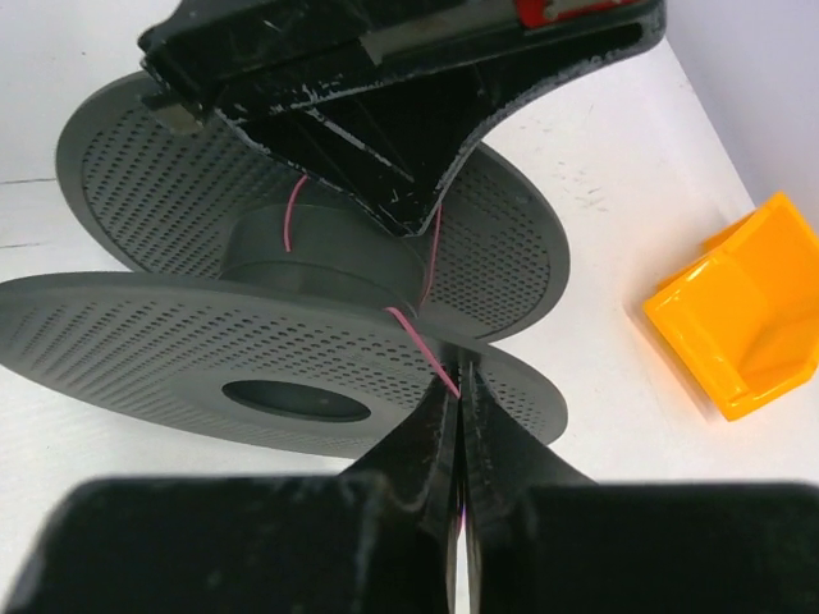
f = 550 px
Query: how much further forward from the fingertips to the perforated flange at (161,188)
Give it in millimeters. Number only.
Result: 67
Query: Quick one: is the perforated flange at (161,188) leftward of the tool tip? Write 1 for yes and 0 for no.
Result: 1
